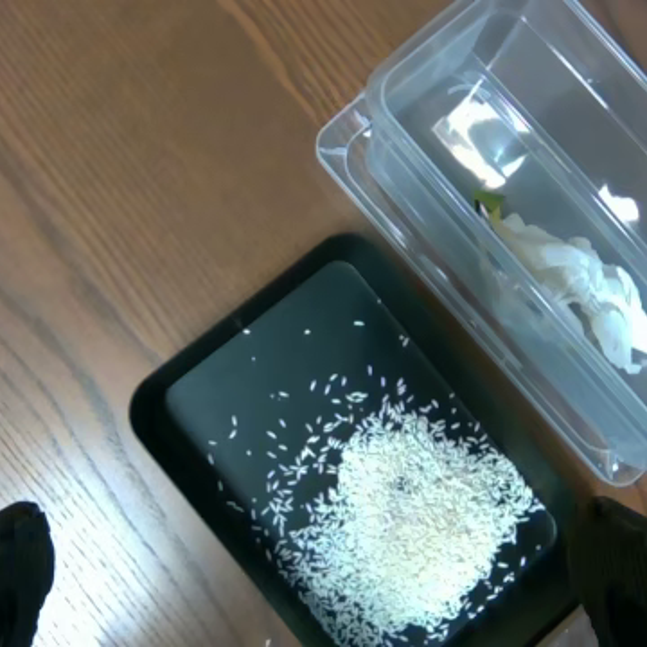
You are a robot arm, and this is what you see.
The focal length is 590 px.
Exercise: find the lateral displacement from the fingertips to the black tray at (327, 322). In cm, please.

right: 1.5 cm

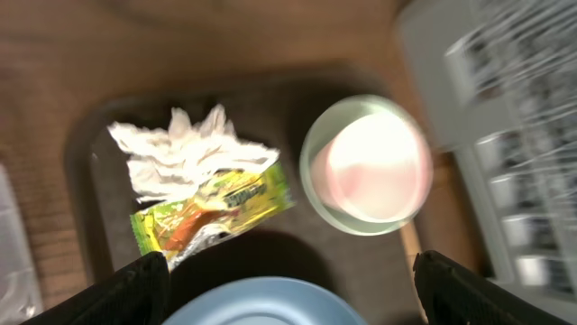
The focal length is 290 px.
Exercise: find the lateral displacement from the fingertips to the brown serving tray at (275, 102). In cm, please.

left: 1.5 cm

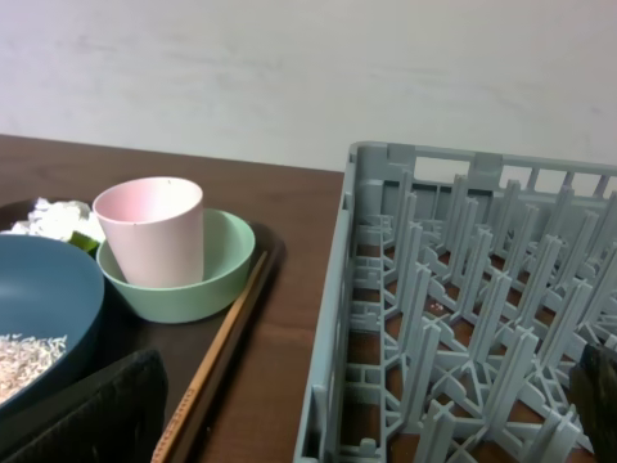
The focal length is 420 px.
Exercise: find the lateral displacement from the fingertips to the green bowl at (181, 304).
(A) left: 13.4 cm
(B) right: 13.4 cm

A

